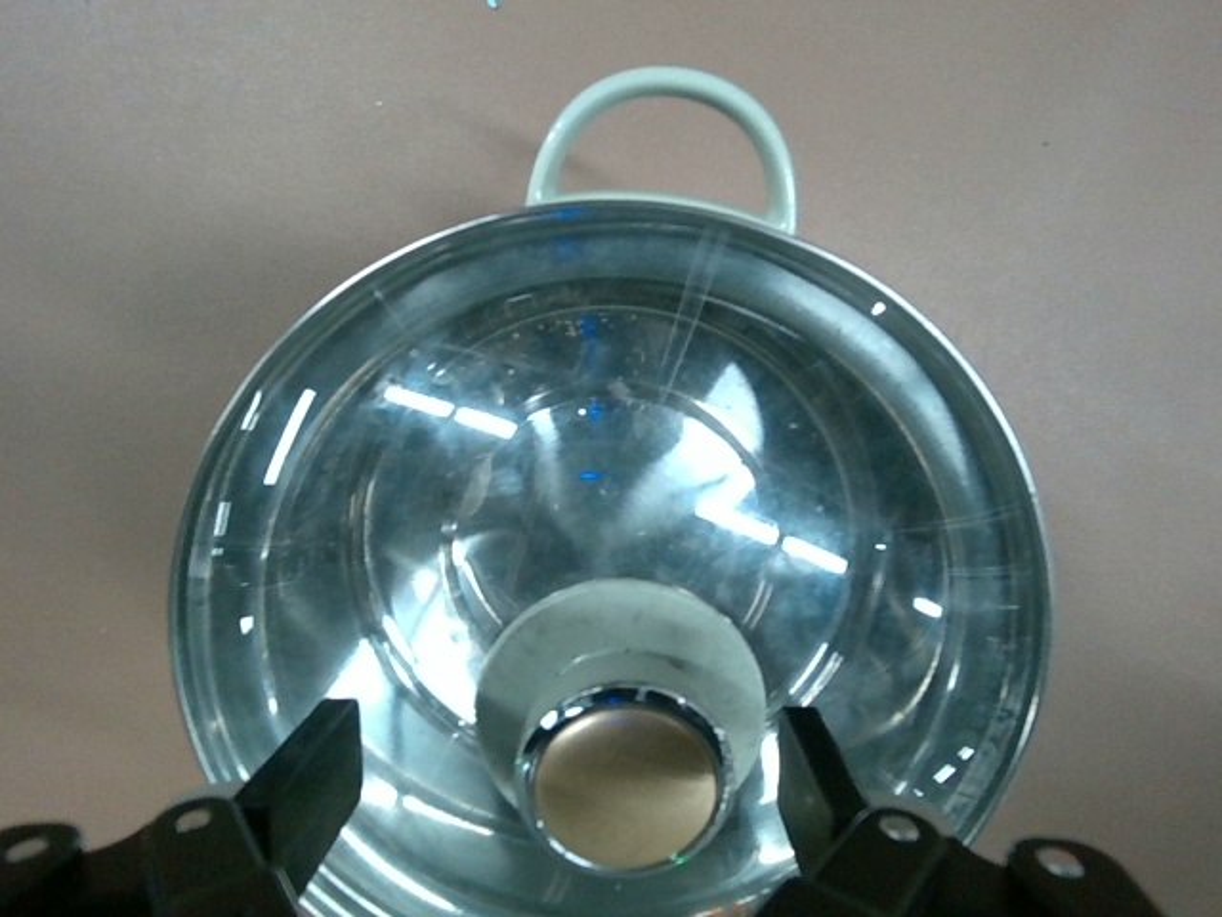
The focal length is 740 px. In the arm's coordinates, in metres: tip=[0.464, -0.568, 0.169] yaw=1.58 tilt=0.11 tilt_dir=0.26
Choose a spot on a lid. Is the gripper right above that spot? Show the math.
Lid: at (562, 396)
Spot straight below the gripper: (570, 746)
Gap right in the image: about -0.003 m
Gap up in the image: about 0.068 m
Image right, in the arm's axes = (cos(yaw), sin(yaw)) = (cos(1.58), sin(1.58)) = (-0.009, 1.000)
Image up, in the arm's axes = (-sin(yaw), cos(yaw)) = (-1.000, -0.009)
Move = gap right * image right + gap up * image up = -0.003 * (-0.009, 1.000) + 0.068 * (-1.000, -0.009) = (-0.068, -0.004) m
Goal = tip + move = (0.464, -0.568) + (-0.068, -0.004) = (0.396, -0.572) m
Distance to move = sqrt((-0.068)^2 + (-0.004)^2) = 0.068 m
Lined up (within 0.02 m)? 0.068 >= 0.02, so no
